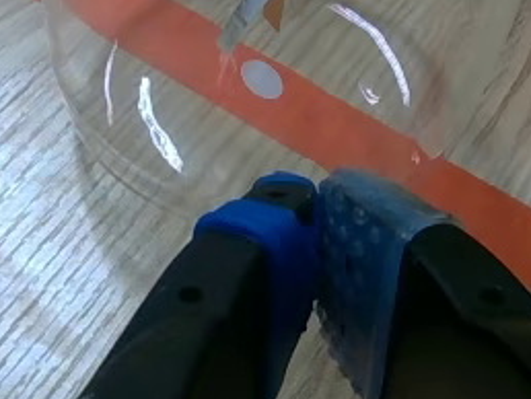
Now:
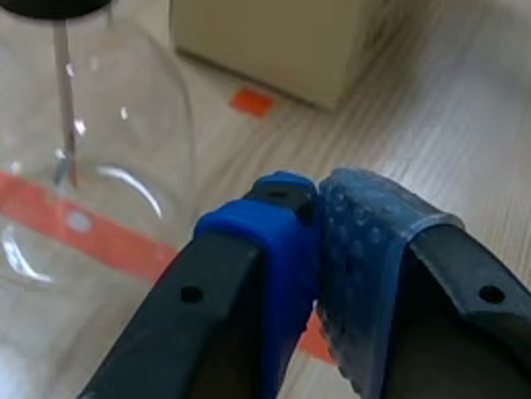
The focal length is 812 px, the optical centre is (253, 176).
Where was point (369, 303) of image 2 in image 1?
on the gripper
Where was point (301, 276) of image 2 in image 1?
on the gripper
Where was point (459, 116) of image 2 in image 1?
out of view
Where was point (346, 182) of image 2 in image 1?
on the gripper
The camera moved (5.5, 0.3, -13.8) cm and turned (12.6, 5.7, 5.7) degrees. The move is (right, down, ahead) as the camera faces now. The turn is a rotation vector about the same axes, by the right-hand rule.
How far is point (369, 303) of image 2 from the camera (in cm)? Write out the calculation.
Same point in image 1: it moves with the camera, so can't triangulate
Depth by eye ~ 9.8 cm
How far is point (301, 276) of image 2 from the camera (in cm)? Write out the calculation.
Same point in image 1: it moves with the camera, so can't triangulate
Depth by eye ~ 10.7 cm
